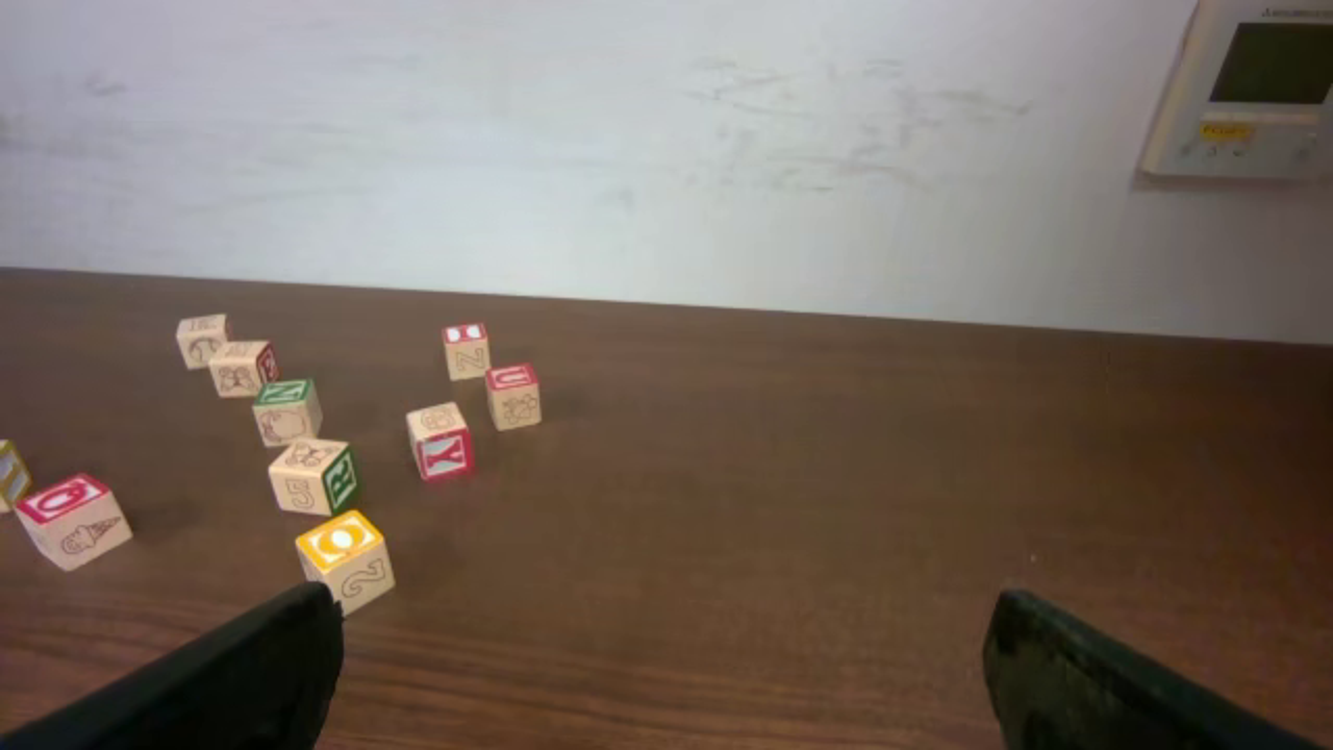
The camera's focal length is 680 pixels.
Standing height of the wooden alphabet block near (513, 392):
3 cm
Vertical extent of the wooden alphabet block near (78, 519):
3 cm
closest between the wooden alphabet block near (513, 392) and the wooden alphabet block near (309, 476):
the wooden alphabet block near (309, 476)
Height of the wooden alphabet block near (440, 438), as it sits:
3 cm
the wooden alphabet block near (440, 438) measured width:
3 cm
